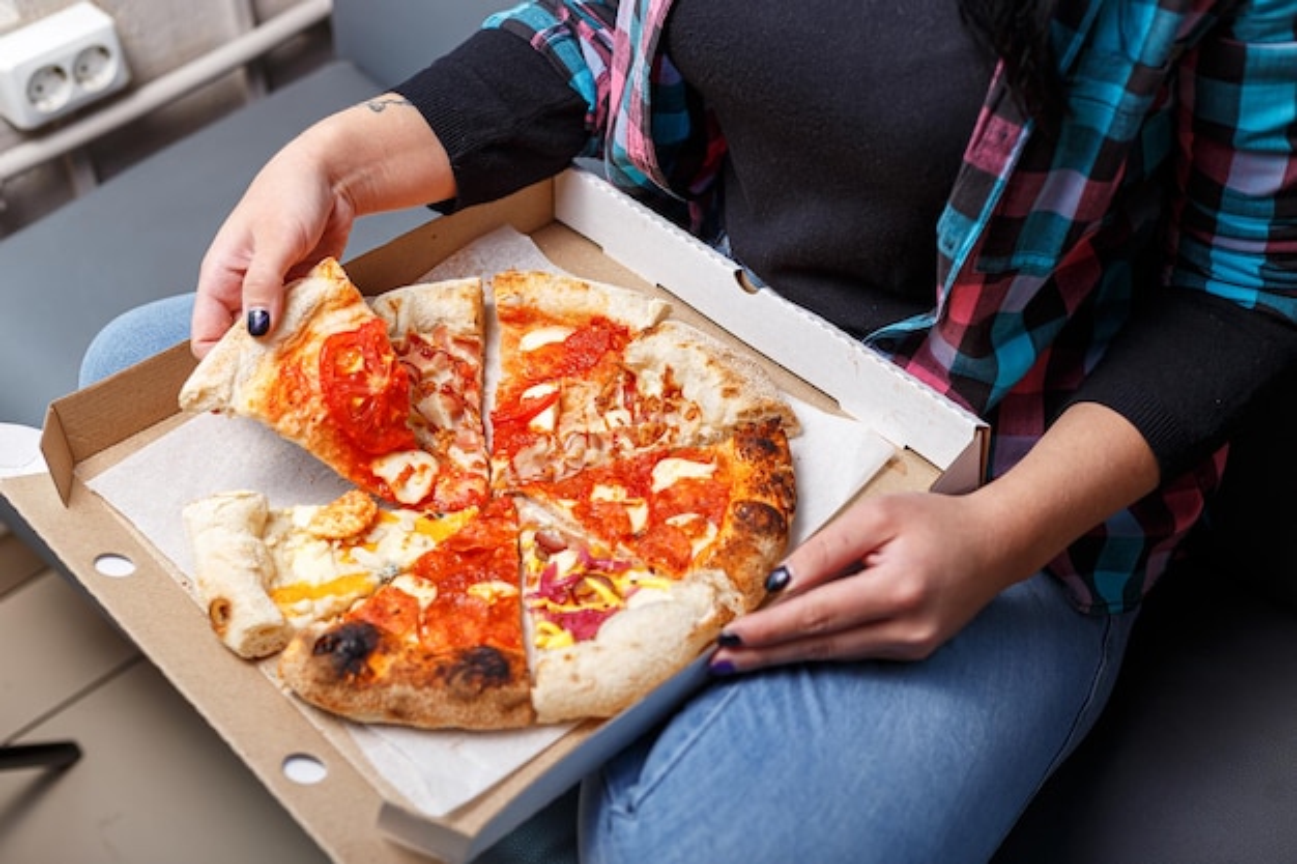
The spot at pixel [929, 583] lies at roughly eight hundred seventy-eight millimetres from the camera.
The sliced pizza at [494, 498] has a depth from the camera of nine hundred seventy-seven millimetres.
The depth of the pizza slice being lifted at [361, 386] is nine hundred fifty millimetres.
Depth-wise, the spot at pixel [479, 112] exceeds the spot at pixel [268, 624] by one hundred sixty-eight millimetres.
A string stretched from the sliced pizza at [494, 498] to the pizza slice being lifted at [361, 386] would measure eighty-five millimetres.
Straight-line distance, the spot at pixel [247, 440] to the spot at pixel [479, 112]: two hundred eleven millimetres.
